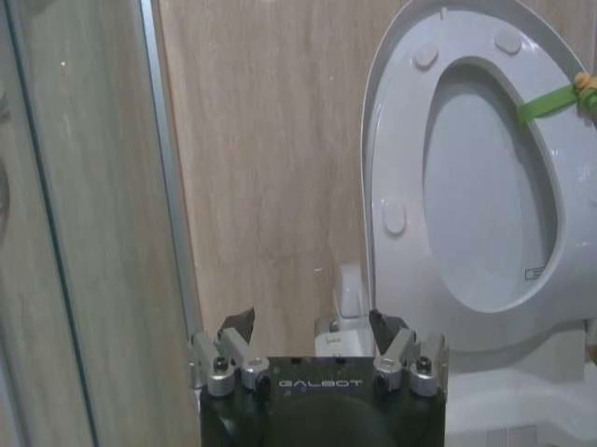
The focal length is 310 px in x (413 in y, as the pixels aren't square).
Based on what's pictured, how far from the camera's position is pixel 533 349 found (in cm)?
45.6

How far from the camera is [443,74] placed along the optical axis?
517mm

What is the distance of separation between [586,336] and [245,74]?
761 millimetres

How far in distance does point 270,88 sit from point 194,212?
1.001 feet

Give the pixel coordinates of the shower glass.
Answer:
(85, 224)

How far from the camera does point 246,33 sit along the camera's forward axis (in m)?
0.74

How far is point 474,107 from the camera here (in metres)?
0.51

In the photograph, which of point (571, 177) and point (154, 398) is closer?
point (571, 177)

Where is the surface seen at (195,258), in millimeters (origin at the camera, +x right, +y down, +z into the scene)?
(-270, 59, 783)

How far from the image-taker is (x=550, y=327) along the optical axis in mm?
442

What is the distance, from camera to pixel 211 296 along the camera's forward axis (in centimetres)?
78.9

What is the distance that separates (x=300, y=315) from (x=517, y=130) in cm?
57.3

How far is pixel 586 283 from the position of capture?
0.43 metres

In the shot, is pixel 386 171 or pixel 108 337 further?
pixel 108 337

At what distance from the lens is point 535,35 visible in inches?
19.26

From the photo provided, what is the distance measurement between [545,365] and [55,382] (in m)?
0.75

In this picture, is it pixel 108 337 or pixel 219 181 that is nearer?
pixel 108 337

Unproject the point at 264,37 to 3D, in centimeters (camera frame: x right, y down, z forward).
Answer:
(-8.6, -35.2, 74.1)
